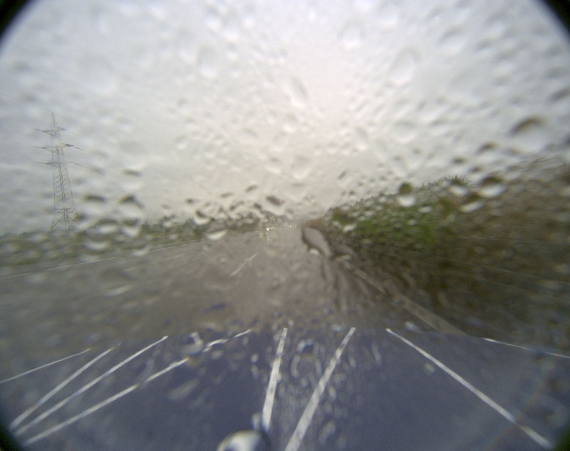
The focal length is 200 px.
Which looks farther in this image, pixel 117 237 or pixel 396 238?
pixel 117 237

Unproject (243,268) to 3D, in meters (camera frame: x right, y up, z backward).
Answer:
(-1.71, -1.62, -8.01)

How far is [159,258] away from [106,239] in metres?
65.3

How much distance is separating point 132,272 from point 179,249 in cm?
835

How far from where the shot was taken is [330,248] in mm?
12676

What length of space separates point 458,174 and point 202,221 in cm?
7003

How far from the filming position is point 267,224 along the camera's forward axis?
64462 millimetres

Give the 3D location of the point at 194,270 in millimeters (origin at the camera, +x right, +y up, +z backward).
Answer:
(-3578, -1681, -7850)

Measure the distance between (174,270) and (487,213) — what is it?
960 cm

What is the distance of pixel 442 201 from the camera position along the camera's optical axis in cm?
441

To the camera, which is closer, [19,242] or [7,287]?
[7,287]

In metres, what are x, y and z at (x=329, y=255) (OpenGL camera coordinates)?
(2.32, -1.46, -10.58)

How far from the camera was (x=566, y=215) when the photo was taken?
261 centimetres

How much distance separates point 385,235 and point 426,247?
169 cm

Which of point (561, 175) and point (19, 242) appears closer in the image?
point (561, 175)

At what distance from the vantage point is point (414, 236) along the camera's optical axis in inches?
182

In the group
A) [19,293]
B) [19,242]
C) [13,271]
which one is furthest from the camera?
[19,242]

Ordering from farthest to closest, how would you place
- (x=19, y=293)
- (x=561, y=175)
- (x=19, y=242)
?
(x=19, y=242) → (x=19, y=293) → (x=561, y=175)

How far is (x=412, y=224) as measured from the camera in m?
4.66

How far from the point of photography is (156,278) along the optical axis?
683 cm

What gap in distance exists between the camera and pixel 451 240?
13.4ft

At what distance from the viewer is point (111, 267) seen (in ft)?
29.5

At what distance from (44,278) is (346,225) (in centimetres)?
1280
